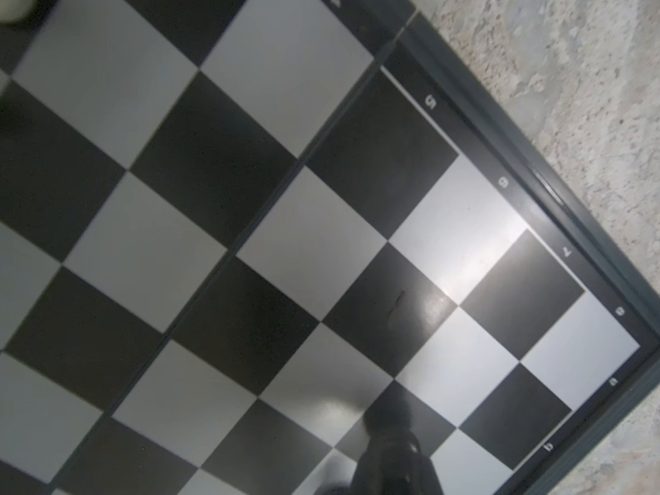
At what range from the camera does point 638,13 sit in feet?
0.329

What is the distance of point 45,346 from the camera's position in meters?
0.107

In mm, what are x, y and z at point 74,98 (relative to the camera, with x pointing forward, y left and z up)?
(93, 55, 30)

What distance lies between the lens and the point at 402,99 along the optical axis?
0.090 m

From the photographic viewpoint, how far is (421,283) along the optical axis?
0.100 metres

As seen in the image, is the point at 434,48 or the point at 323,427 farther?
the point at 323,427

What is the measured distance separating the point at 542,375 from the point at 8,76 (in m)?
0.152

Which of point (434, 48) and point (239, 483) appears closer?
point (434, 48)

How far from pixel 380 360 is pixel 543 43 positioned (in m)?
0.100

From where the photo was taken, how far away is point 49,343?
10.7 centimetres

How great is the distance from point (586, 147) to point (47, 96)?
0.144 meters

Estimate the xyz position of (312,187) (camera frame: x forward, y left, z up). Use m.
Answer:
(0.095, 0.004, 0.014)

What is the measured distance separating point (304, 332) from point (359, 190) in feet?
0.128

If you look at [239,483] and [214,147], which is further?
[239,483]

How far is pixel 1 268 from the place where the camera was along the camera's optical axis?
103 millimetres

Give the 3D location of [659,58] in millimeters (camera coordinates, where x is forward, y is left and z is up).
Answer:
(103, -103, 55)

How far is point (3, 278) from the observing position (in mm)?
103

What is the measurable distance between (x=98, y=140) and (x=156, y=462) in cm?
8.3

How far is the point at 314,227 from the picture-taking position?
0.098 meters

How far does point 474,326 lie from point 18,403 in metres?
0.124

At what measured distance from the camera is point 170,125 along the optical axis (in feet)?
0.307
